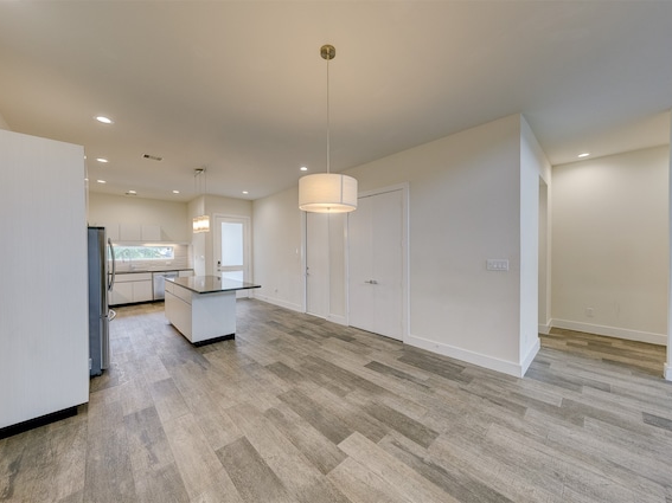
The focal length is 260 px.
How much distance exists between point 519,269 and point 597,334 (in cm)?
293

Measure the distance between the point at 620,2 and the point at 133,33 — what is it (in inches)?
121

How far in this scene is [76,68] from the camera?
2.08 metres

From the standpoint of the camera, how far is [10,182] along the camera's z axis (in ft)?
6.34

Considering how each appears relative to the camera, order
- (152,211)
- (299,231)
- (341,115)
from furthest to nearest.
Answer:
(152,211) > (299,231) > (341,115)

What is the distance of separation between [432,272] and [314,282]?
2.69m

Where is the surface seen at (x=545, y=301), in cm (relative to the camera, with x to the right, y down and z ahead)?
(351, 83, 437)

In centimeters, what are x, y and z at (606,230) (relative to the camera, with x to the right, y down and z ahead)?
(427, -34, 413)

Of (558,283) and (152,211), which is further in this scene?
(152,211)

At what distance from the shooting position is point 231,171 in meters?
4.77

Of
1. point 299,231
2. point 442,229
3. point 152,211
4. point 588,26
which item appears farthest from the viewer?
point 152,211

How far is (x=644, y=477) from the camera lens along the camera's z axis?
1626mm

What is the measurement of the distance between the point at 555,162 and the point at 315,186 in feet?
15.2

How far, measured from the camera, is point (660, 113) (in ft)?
9.25

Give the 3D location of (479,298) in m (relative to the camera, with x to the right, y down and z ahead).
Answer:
(1.73, 0.57, 3.14)

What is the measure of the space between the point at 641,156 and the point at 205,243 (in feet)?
28.0

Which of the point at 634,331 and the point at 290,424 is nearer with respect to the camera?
the point at 290,424

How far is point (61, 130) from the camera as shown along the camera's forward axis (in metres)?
3.12

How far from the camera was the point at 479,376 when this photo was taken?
2.88 meters

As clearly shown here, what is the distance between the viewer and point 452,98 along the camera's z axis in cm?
253

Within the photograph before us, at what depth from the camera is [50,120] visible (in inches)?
113

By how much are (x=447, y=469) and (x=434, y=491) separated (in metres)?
0.22
